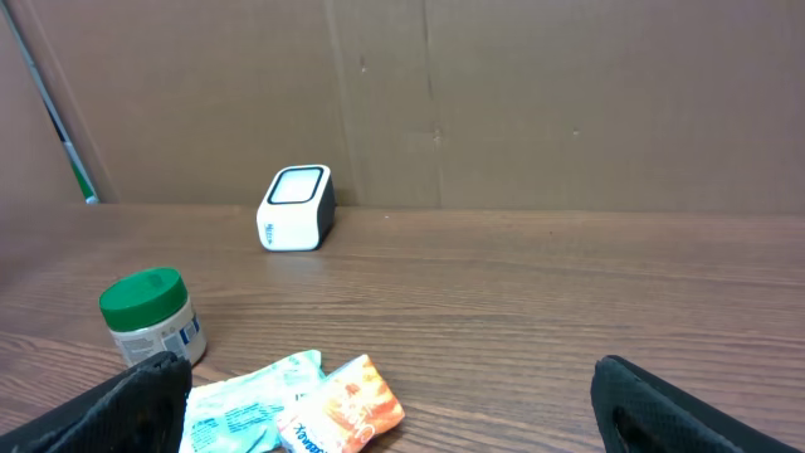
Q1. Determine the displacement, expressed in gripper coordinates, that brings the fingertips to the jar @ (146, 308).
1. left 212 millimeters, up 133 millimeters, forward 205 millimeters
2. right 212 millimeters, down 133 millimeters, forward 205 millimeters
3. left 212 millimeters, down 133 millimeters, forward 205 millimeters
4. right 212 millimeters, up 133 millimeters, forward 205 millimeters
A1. 3

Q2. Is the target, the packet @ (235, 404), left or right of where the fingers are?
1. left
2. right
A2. 1

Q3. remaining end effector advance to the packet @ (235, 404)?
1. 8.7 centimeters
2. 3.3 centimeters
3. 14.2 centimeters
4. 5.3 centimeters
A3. 3

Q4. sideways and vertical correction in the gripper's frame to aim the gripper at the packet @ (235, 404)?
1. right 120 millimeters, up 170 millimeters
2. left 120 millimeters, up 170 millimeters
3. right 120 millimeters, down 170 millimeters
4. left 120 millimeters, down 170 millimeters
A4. 4

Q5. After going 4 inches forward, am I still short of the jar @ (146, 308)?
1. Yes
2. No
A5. 1

